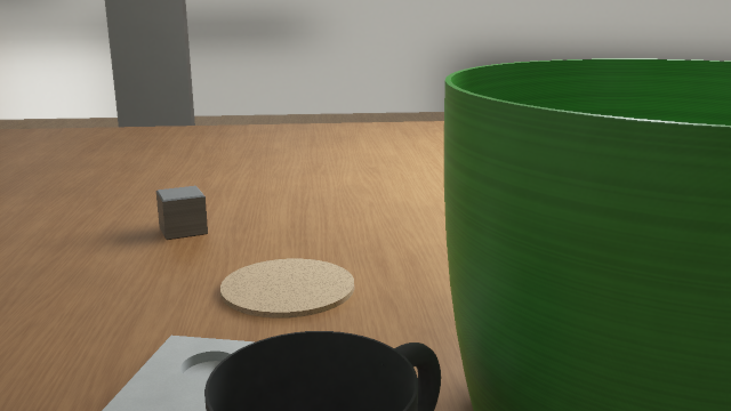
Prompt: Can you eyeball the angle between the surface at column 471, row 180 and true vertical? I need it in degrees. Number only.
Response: 2

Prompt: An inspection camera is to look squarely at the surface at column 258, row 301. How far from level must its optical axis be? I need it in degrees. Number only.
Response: 90

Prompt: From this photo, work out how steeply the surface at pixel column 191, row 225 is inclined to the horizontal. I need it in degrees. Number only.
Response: 90

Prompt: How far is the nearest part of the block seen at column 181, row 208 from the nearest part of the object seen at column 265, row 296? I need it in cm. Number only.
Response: 9.2

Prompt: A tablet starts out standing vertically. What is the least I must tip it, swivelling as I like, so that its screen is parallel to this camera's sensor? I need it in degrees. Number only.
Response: 17

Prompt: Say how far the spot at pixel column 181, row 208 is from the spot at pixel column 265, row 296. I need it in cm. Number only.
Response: 15.5

